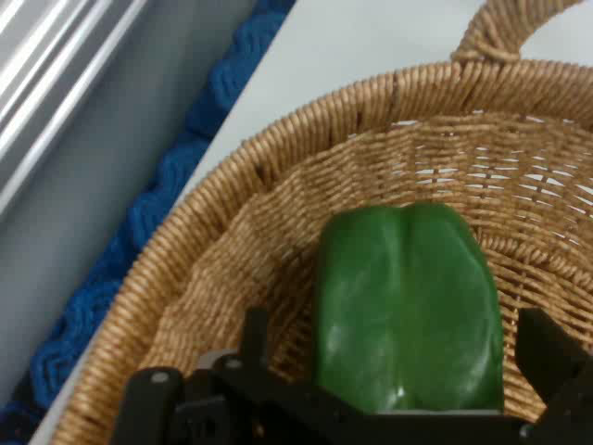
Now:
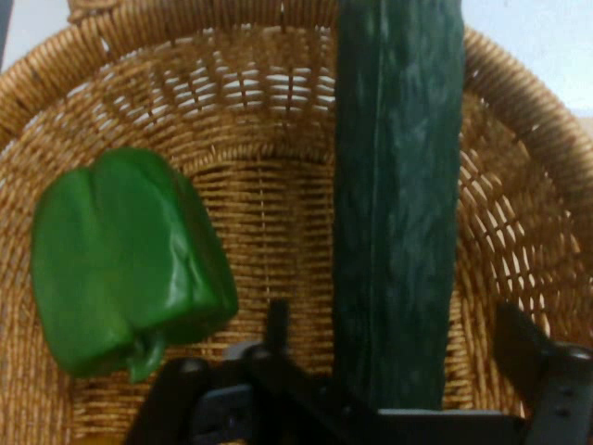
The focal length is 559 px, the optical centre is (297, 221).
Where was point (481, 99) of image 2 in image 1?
out of view
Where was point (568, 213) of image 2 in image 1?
out of view
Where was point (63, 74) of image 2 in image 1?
[413, 106]
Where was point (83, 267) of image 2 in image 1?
[381, 321]
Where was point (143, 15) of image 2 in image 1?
[532, 81]
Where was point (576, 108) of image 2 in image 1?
out of view
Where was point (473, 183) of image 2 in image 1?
out of view
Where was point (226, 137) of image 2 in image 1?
[499, 225]
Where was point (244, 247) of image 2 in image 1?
hidden
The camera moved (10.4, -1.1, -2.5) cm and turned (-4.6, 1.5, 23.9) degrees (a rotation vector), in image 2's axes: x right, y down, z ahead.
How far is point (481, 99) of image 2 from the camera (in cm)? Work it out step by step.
In image 1: out of view, so can't triangulate
Depth ≈ 20.5 cm
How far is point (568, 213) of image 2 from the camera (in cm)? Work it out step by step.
In image 1: out of view, so can't triangulate
Depth ≈ 19.0 cm
